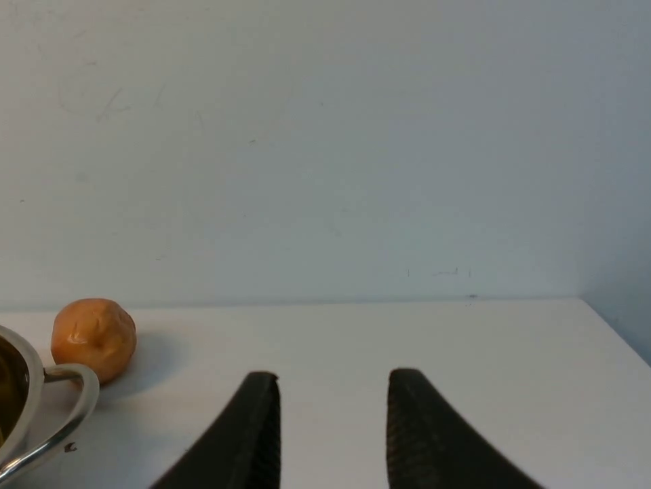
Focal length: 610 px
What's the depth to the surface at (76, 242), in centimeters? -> 58.6 centimeters.
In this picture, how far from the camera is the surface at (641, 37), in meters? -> 0.522 meters.
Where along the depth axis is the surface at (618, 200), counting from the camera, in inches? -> 22.9 inches.
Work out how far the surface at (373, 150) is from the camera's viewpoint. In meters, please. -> 0.561 meters.
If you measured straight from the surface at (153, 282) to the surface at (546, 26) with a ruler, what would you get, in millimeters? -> 423 millimeters.
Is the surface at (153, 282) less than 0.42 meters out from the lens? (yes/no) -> No.
